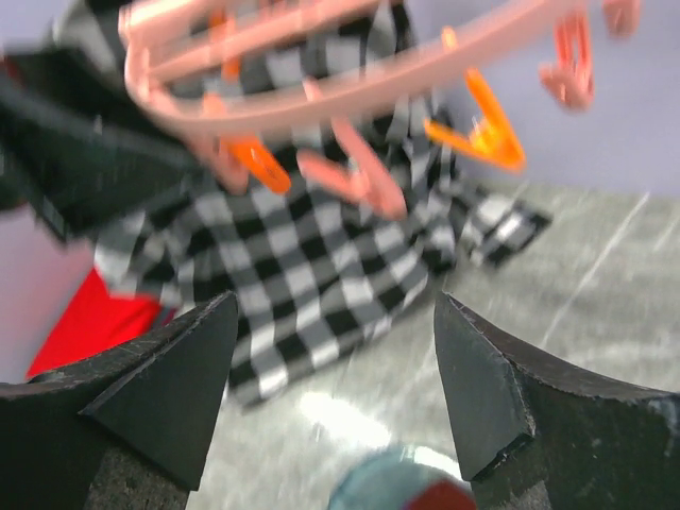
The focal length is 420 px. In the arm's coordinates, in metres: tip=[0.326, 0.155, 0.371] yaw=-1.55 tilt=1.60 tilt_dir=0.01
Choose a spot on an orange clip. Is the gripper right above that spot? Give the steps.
Orange clip: pixel (492, 142)
Spot straight below the gripper: (477, 506)
Offset right in the image: about 0.073 m
Offset up in the image: about 0.091 m
Image right, in the arm's axes = (cos(yaw), sin(yaw)) = (cos(-1.55), sin(-1.55)) = (0.021, -1.000)
Image up, in the arm's axes = (-sin(yaw), cos(yaw)) = (1.000, 0.021)
Move = offset right * image right + offset up * image up = 0.073 * (0.021, -1.000) + 0.091 * (1.000, 0.021) = (0.093, -0.071) m
Goal = tip + move = (0.326, 0.155) + (0.093, -0.071) = (0.419, 0.084) m
Distance to move = sqrt(0.093^2 + (-0.071)^2) = 0.117 m
Lined up (within 0.02 m)? 0.117 >= 0.02, so no
